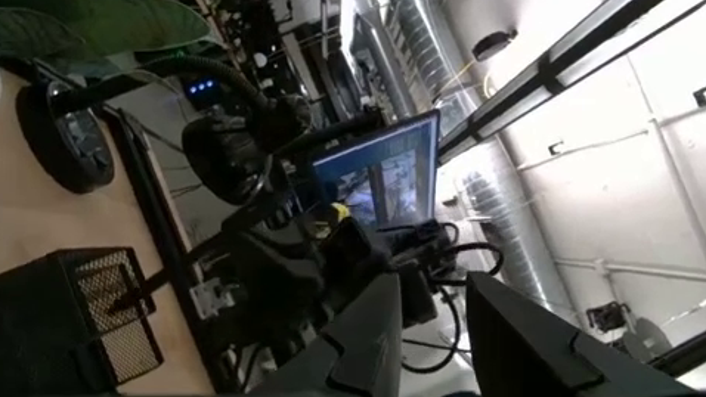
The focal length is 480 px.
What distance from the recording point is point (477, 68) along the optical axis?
16.128ft

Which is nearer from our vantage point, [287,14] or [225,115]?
[225,115]

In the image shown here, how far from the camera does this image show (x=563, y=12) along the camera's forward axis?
137.96 inches

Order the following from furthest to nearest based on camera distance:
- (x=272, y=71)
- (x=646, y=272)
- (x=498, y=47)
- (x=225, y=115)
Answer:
1. (x=272, y=71)
2. (x=498, y=47)
3. (x=646, y=272)
4. (x=225, y=115)

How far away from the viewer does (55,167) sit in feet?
1.686

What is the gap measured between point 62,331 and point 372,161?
1.296 m

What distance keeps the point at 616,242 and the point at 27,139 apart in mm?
4360

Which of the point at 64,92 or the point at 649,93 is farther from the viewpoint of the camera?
the point at 649,93

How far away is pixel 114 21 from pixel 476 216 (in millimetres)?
5466

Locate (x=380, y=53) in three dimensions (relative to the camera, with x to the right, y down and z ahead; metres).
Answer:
(0.333, -1.724, 5.716)

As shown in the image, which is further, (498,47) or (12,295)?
(498,47)

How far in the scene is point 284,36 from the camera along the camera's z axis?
5.617 meters

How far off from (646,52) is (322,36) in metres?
3.745

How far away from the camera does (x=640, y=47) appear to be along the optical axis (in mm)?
2912

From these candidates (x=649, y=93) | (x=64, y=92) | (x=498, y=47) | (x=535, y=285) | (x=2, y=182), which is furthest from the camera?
(x=535, y=285)

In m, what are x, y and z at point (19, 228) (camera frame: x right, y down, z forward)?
(-0.287, 0.026, 0.429)

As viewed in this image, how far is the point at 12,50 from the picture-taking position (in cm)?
29.5

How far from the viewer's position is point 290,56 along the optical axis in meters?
5.672

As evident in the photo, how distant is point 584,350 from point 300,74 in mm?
5866

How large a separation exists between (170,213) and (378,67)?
5259 millimetres

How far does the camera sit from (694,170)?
2900mm

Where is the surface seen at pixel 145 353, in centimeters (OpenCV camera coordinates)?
(-19.3, 14.5, 45.6)

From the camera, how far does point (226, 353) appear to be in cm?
76.1
